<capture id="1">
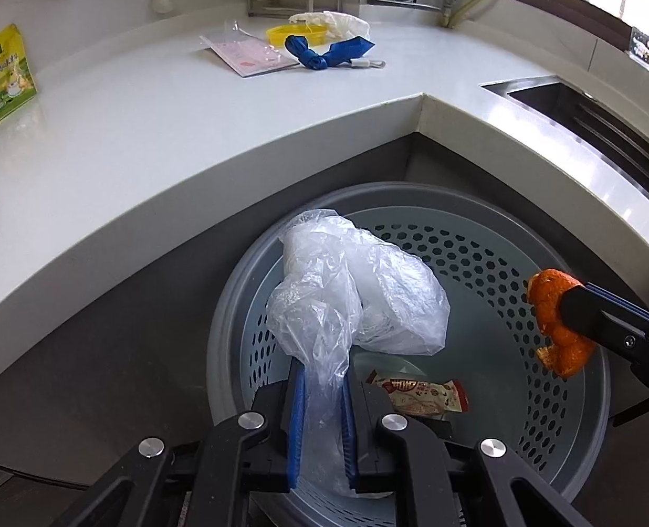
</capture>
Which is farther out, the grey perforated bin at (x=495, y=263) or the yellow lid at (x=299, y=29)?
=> yellow lid
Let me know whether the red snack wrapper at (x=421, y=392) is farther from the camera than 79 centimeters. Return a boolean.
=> false
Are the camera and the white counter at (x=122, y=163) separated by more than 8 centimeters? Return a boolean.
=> true
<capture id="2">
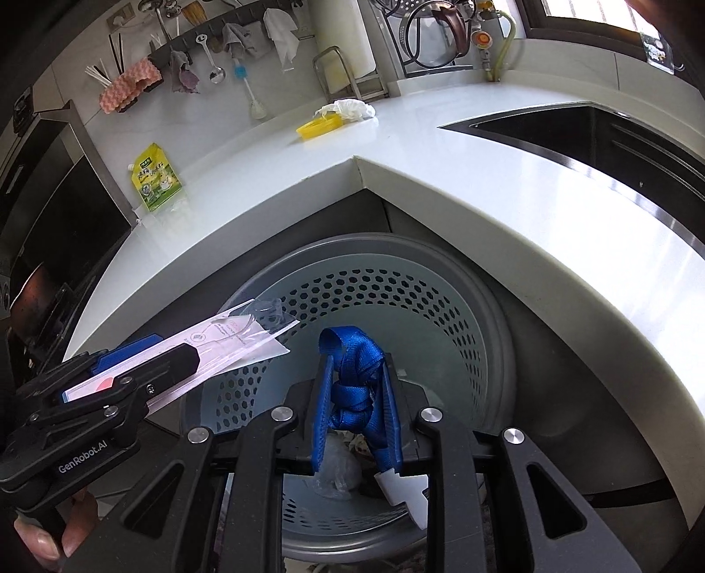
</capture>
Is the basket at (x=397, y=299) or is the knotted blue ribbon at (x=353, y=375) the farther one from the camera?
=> basket
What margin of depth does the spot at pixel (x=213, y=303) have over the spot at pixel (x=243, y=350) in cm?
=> 9.6
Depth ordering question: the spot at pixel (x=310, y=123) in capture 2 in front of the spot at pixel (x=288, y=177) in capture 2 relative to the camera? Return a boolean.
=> false
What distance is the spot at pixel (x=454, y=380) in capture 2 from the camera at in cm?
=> 25.0
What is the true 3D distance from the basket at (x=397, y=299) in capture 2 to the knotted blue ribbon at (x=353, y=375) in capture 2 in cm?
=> 18.2
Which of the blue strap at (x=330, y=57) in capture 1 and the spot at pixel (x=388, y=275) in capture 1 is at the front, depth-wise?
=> spot at pixel (x=388, y=275) in capture 1
